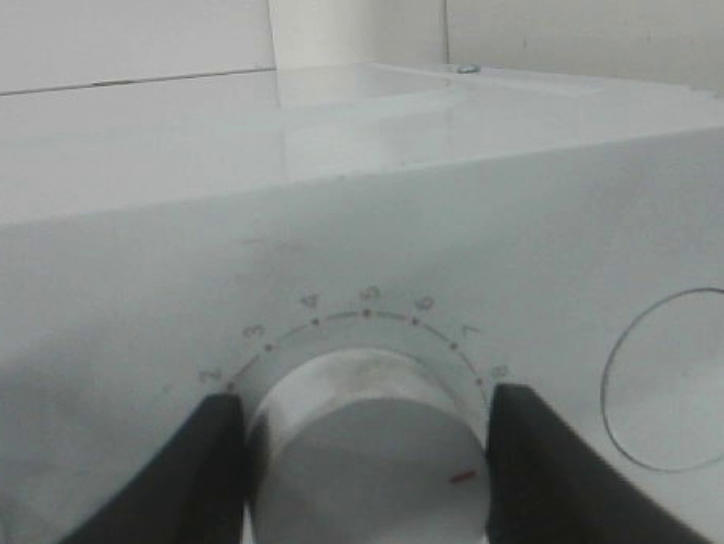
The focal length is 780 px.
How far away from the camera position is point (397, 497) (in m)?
0.12

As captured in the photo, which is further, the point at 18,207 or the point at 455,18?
the point at 455,18

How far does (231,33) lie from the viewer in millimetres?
721

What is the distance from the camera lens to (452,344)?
128 mm

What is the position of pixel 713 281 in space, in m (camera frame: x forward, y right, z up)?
(0.137, 0.061, -0.002)

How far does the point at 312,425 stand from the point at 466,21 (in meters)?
0.27

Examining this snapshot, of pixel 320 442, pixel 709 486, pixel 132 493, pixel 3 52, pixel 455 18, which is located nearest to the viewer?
pixel 132 493

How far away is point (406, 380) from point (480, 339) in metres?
0.02

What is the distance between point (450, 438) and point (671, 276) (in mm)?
50

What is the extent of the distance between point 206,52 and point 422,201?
65.1 centimetres

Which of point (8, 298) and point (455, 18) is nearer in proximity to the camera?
point (8, 298)

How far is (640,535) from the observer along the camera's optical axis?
7.9cm

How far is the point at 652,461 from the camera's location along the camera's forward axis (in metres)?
0.14

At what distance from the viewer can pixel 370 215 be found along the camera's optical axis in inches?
4.75

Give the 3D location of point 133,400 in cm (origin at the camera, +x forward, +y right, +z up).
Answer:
(12.0, -3.5, -1.9)

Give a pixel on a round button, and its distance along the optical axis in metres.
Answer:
(684, 394), 0.141 metres

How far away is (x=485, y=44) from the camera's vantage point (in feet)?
1.04

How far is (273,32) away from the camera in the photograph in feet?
2.38
